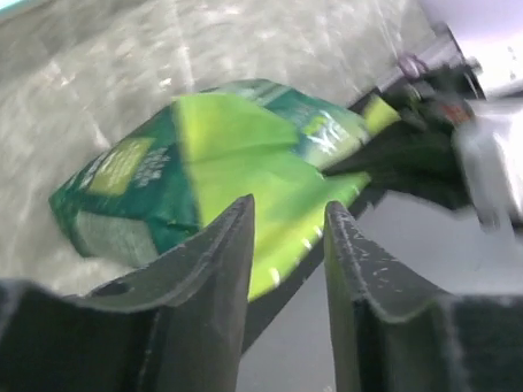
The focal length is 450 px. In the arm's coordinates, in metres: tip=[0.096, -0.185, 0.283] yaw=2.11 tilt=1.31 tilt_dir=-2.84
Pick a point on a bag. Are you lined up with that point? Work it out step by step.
Bag: at (216, 156)
Spot straight below the gripper: (69, 263)
Gap right in the image ≈ 0.029 m
Gap up in the image ≈ 0.052 m
Image right, in the arm's axes = (cos(yaw), sin(yaw)) = (cos(2.11), sin(2.11)) = (-0.513, 0.858)
Image up, in the arm's axes = (-sin(yaw), cos(yaw)) = (-0.858, -0.513)
Move = gap right × image right + gap up × image up = 0.029 × (-0.513, 0.858) + 0.052 × (-0.858, -0.513) = (-0.059, -0.002) m
Target = tip + move = (0.096, -0.185) + (-0.059, -0.002) = (0.037, -0.187) m
Length of the move = √((-0.059)² + (-0.002)²) = 0.059 m
Lined up (within 0.02 m)? 0.059 ≥ 0.02, so no
